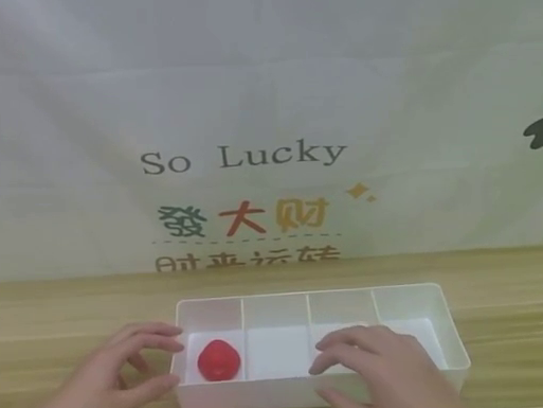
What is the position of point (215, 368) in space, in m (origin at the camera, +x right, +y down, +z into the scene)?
(-0.059, 0.193, 0.567)

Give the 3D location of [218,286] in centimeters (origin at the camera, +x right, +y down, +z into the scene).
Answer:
(-6.9, 12.1, 70.8)

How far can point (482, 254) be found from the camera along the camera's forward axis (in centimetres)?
71.9

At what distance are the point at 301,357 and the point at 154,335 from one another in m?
0.15

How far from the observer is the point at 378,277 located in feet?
2.25

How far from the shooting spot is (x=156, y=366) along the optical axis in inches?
22.50

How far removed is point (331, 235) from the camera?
2.268 ft

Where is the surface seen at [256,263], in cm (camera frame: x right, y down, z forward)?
(-2.1, 9.0, 73.3)

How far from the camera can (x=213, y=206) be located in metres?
0.63

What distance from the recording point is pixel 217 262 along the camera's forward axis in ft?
2.39

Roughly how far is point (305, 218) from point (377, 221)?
0.09 m

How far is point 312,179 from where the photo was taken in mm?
606

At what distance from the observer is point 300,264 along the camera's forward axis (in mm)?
745

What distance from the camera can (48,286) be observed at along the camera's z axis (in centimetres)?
75.3
